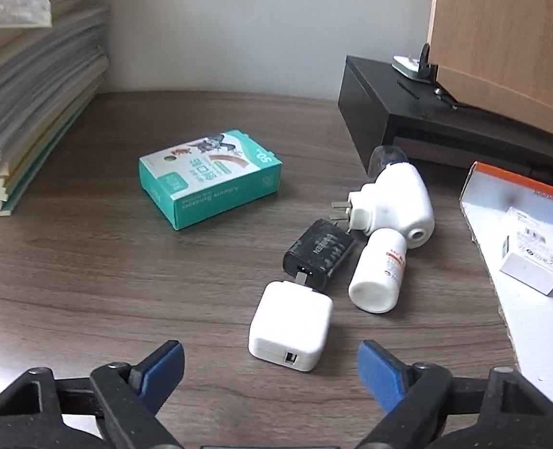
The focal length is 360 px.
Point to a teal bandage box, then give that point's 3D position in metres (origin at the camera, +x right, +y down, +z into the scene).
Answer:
(210, 178), at (-0.050, -0.036, 0.273)

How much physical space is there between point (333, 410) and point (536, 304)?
0.213 m

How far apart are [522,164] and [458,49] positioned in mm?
148

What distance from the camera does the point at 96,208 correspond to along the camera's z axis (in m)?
0.282

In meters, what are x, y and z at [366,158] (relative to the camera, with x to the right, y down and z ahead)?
(0.093, -0.070, 0.364)

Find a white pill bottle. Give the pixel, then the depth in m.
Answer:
[379,272], 0.219 m

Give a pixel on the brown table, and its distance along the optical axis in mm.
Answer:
(80, 282), 225 mm

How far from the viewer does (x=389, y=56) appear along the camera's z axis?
465 mm

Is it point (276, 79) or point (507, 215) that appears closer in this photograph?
point (507, 215)

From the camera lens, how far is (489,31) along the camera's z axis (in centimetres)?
32.0

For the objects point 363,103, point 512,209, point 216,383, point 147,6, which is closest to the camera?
point 216,383

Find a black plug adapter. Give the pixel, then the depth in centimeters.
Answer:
(320, 253), 24.1 centimeters

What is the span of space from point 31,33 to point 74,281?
262 mm

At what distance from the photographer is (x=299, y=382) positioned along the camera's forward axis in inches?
7.51

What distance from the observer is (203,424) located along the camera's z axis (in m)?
0.166

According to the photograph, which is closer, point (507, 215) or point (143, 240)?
point (143, 240)

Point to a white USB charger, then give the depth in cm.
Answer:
(290, 332), 18.5 cm

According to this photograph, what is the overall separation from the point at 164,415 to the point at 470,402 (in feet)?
0.502

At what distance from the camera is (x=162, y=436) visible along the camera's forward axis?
0.203 feet

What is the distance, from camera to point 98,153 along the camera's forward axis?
34.6 centimetres

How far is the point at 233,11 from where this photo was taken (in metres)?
0.426

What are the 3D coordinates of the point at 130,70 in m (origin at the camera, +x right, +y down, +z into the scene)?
(-0.213, -0.233, 0.470)
